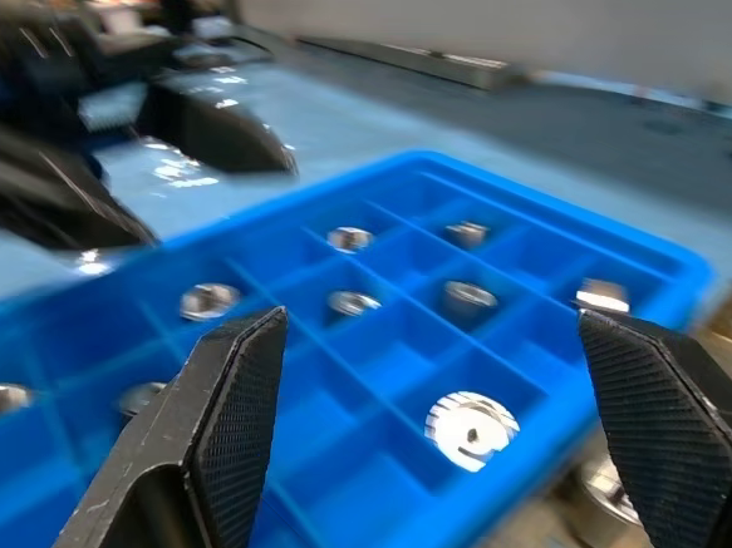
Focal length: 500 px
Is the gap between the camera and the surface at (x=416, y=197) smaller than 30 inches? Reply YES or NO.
YES

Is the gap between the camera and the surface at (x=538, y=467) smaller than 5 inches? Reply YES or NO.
NO

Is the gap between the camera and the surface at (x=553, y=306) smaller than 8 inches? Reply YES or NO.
NO

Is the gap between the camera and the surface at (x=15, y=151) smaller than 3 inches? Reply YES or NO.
NO

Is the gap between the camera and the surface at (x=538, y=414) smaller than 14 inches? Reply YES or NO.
YES

